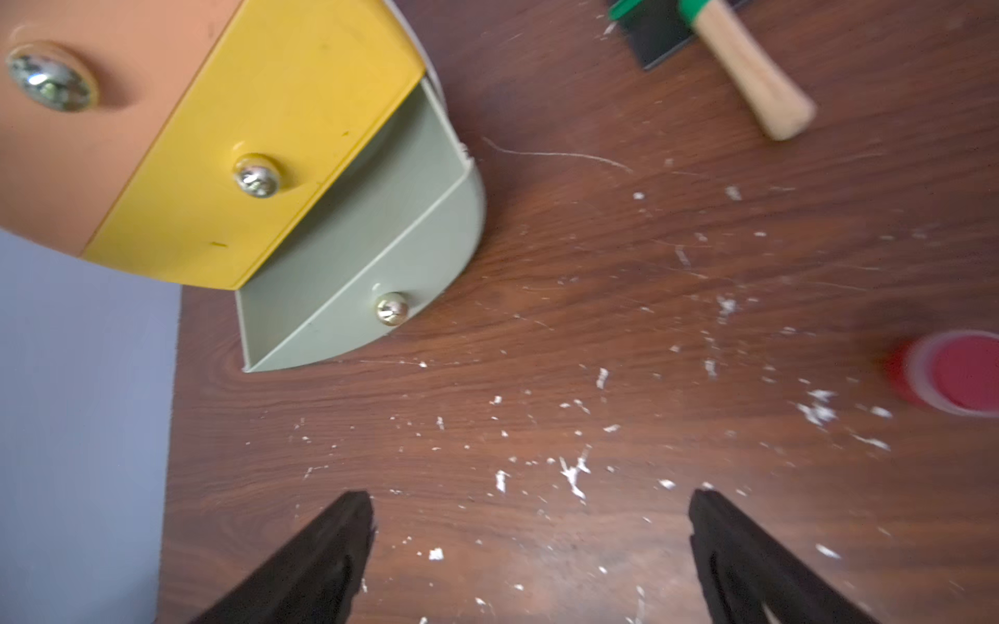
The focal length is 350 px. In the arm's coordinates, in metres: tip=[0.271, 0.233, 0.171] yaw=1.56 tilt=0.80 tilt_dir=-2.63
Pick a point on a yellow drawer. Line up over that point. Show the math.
Yellow drawer: pixel (310, 70)
Spot straight below the gripper: (620, 443)
Error right in the image ≈ -0.126 m
Error up in the image ≈ 0.188 m
Image right, in the arm's axes = (cos(yaw), sin(yaw)) = (cos(1.56), sin(1.56)) = (0.011, 1.000)
Image up, in the arm's axes = (-sin(yaw), cos(yaw)) = (-1.000, 0.011)
Move = error right × image right + error up × image up = -0.126 × (0.011, 1.000) + 0.188 × (-1.000, 0.011) = (-0.189, -0.124) m
New position = tip + move = (0.271, 0.233) + (-0.189, -0.124) = (0.082, 0.109) m
Length of the move = √((-0.189)² + (-0.124)²) = 0.226 m
Lined up to begin with (within 0.02 m)? 0.226 ≥ 0.02, so no
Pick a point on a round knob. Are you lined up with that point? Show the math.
Round knob: pixel (390, 306)
Spot straight below the gripper: (620, 443)
Error right in the image ≈ -0.138 m
Error up in the image ≈ 0.084 m
Image right, in the arm's axes = (cos(yaw), sin(yaw)) = (cos(1.56), sin(1.56)) = (0.011, 1.000)
Image up, in the arm's axes = (-sin(yaw), cos(yaw)) = (-1.000, 0.011)
Move = error right × image right + error up × image up = -0.138 × (0.011, 1.000) + 0.084 × (-1.000, 0.011) = (-0.086, -0.137) m
New position = tip + move = (0.271, 0.233) + (-0.086, -0.137) = (0.185, 0.096) m
Length of the move = √((-0.086)² + (-0.137)²) = 0.162 m
Lined up (within 0.02 m)? 0.162 ≥ 0.02, so no
